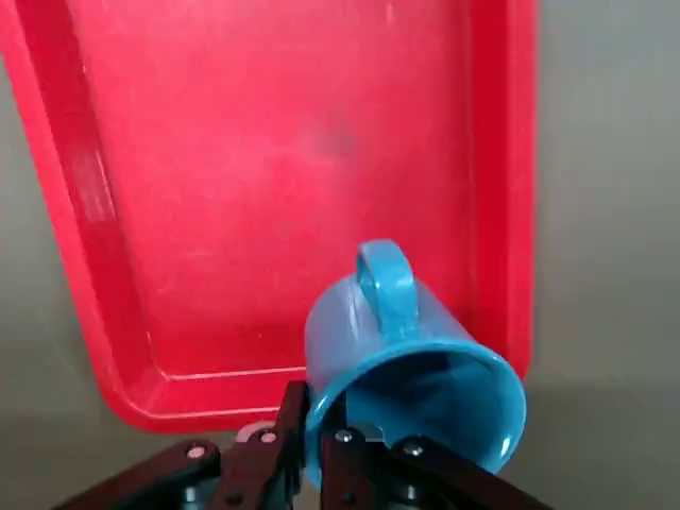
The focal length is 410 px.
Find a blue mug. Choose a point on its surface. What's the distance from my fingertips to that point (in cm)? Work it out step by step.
Where the fingertips would meet: pixel (318, 401), depth: about 15.6 cm
Blue mug: pixel (384, 344), depth: about 12.1 cm
Forward = object depth - fingertip depth = 12.1 - 15.6 = -3.5 cm
Right of the fingertips: about 2.1 cm
Down from the fingertips: about -2.9 cm
Distance = sqrt(forward^2 + right^2 + down^2) = sqrt((-3.5)^2 + 2.1^2 + (-2.9)^2) = 5.0 cm
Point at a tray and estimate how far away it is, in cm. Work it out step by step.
Pixel: (223, 143)
Edge pixels: (50, 215), (532, 215)
Size in the image = 532 - 50 = 482 px
True size: about 26.1 cm
Distance = focal length * true size / size in the image = 410 * 26.1 / 482 = 22.2 cm
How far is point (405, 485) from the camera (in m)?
0.099
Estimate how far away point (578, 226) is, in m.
0.250
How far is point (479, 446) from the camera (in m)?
0.147
